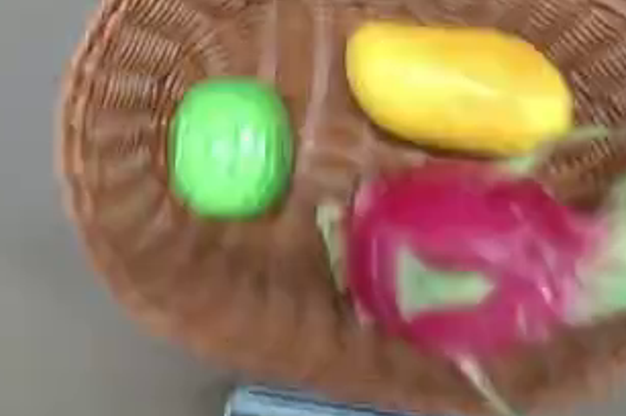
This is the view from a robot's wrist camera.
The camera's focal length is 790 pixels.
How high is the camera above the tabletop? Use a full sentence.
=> The lens's height over the tabletop is 47.1 cm.
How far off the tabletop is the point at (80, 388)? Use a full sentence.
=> Relative to the tabletop, the height of the point at (80, 388) is 0.0 cm.
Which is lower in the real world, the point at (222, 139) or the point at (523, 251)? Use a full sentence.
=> Of the point at (222, 139) and the point at (523, 251), the point at (222, 139) is lower.
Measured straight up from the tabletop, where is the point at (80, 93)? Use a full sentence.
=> Measured up from the tabletop, the point at (80, 93) is at 6.9 cm.
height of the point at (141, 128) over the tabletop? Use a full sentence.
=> The point at (141, 128) is 1.7 cm above the tabletop.
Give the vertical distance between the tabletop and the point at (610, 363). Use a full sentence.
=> Measured up from the tabletop, the point at (610, 363) is at 6.4 cm.
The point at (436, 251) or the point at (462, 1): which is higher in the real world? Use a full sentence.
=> Of the point at (436, 251) and the point at (462, 1), the point at (436, 251) is higher.
